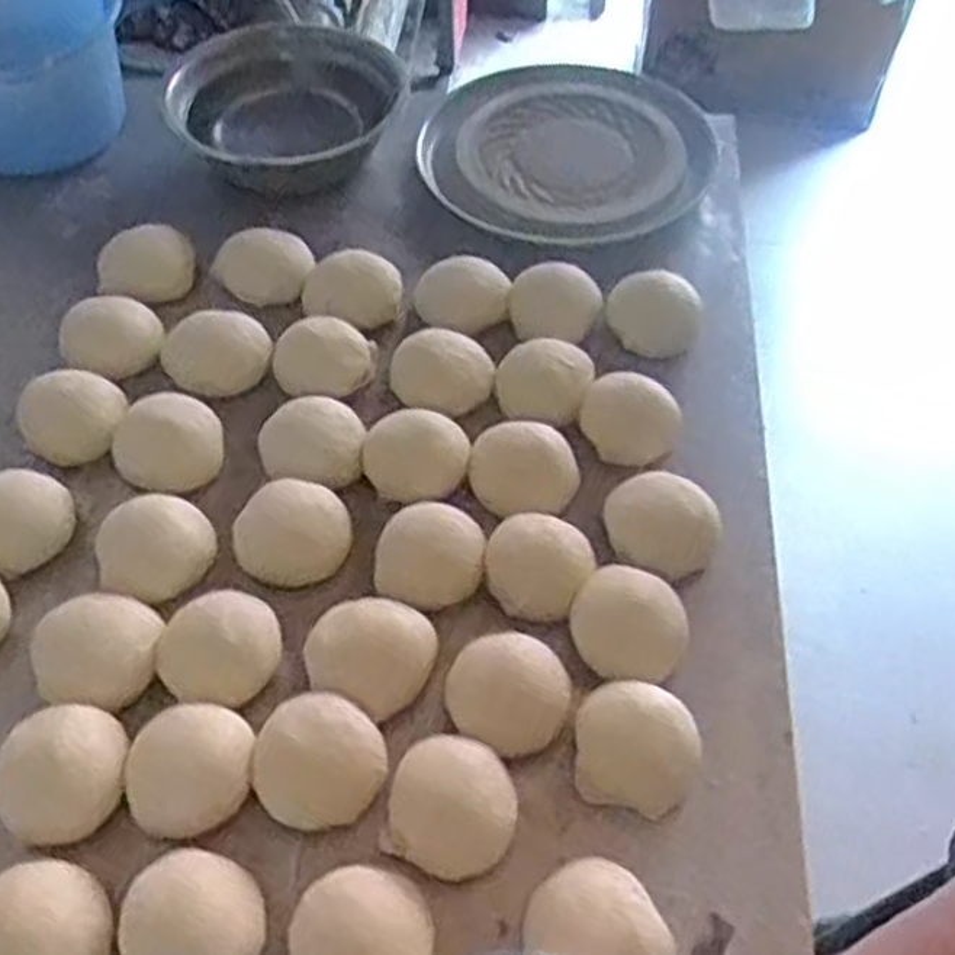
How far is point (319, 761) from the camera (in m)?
0.491
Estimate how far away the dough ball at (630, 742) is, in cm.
52.1
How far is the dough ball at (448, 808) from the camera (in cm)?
49.6
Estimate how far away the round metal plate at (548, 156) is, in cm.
82.4
